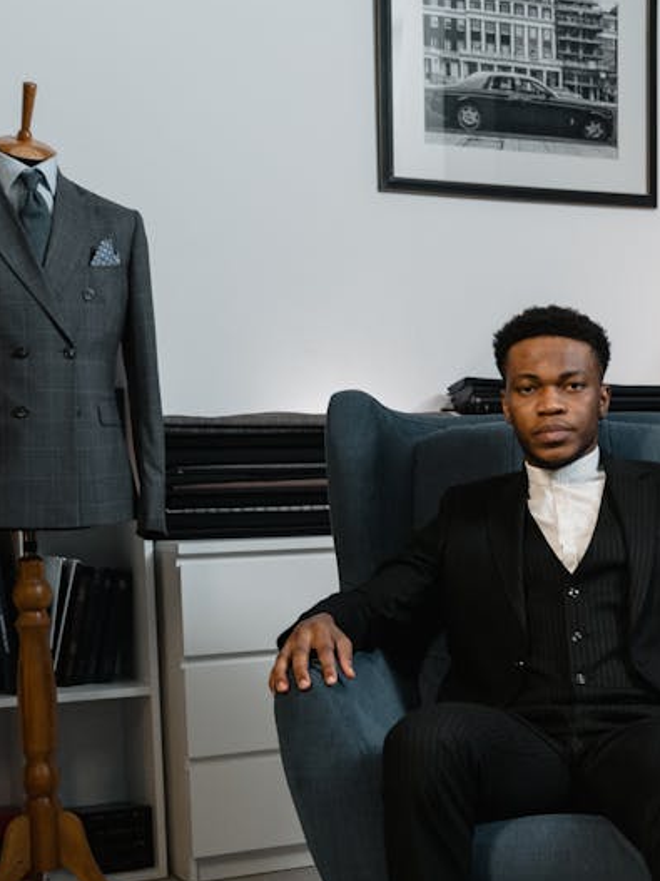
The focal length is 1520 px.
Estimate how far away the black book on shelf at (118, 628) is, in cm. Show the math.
Edges: (115, 571), (115, 684)
True span ≈ 24.2 cm
Apparent span = 684 - 571 = 113 px
Depth = focal length × true span / apparent span = 1520 × 24.2 / 113 = 325.5 cm
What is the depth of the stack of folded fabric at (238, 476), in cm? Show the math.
Edges: (166, 476), (327, 476)
True span ≈ 34.3 cm
Apparent span = 327 - 166 = 161 px
Depth = focal length × true span / apparent span = 1520 × 34.3 / 161 = 323.8 cm
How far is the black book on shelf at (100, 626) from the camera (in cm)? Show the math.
Edges: (98, 570), (97, 684)
True span ≈ 24.4 cm
Apparent span = √((98 - 97)² + (684 - 570)²) = 114 px
Depth = focal length × true span / apparent span = 1520 × 24.4 / 114 = 325.3 cm
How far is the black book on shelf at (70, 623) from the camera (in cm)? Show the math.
Edges: (70, 560), (63, 687)
True span ≈ 26.6 cm
Apparent span = √((70 - 63)² + (687 - 560)²) = 127 px
Depth = focal length × true span / apparent span = 1520 × 26.6 / 127 = 318.4 cm
